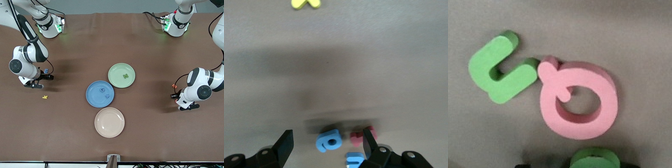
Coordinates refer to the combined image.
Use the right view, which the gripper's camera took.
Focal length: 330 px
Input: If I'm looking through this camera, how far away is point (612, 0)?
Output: 123 millimeters
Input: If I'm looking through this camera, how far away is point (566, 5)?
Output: 127 millimeters
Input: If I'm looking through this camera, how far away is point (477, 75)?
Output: 137 millimeters
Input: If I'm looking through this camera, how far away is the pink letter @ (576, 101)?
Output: 143 millimeters
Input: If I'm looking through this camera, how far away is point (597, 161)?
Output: 146 millimeters
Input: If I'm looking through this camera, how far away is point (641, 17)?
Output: 124 millimeters
